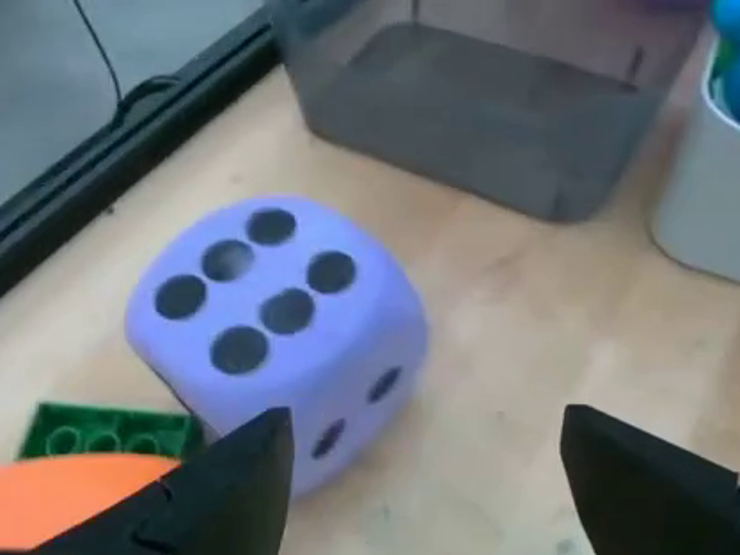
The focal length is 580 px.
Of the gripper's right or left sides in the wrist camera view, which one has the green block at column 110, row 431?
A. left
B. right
A.

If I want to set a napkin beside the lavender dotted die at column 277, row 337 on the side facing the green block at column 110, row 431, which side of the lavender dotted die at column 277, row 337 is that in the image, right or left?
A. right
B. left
B.

